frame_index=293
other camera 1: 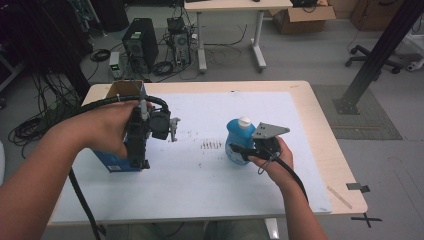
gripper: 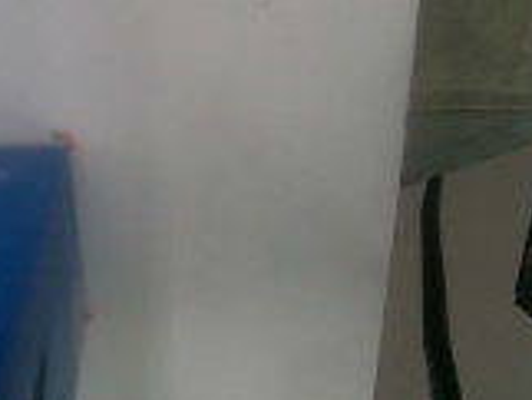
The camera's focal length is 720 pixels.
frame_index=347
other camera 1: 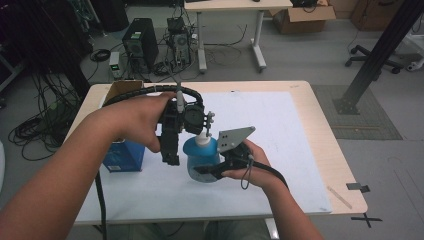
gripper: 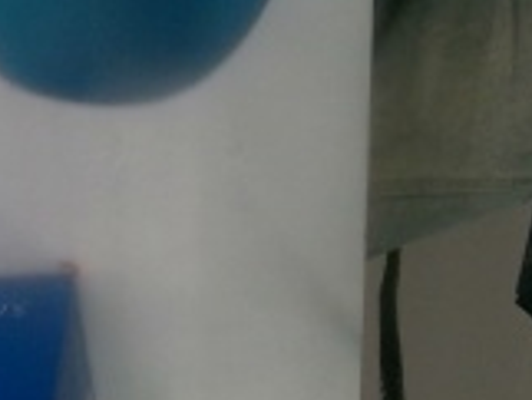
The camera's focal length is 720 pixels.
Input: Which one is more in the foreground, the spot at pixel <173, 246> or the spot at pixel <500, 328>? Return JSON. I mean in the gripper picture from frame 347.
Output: {"answer": "spot at pixel <173, 246>"}
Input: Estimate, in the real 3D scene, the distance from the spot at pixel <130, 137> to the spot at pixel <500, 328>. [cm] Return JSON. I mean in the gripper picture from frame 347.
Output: {"answer_cm": 100}
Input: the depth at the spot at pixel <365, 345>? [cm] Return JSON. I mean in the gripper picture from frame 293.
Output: {"answer_cm": 38}
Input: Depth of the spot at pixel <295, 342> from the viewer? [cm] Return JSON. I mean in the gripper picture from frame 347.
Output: {"answer_cm": 40}
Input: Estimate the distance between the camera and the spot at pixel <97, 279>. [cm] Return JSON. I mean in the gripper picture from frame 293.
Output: {"answer_cm": 34}
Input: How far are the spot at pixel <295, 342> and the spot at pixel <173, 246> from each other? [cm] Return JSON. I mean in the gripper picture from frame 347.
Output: {"answer_cm": 9}
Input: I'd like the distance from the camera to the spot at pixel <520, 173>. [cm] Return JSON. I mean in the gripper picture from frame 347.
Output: {"answer_cm": 49}
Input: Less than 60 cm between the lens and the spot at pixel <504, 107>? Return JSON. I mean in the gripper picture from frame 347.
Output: {"answer": true}
